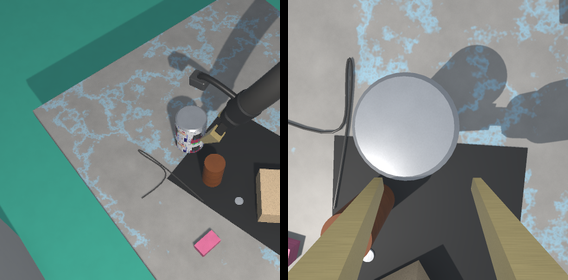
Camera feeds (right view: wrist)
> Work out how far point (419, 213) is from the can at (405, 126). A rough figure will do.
0.16 metres.
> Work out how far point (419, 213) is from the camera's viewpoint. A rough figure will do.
0.22 metres.
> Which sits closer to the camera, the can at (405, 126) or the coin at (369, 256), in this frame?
The can.
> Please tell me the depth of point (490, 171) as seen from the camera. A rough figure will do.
0.21 metres.
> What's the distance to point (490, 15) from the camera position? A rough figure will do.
0.20 metres.
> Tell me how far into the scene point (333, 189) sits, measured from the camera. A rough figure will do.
0.22 metres.
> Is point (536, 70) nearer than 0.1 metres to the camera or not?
No.
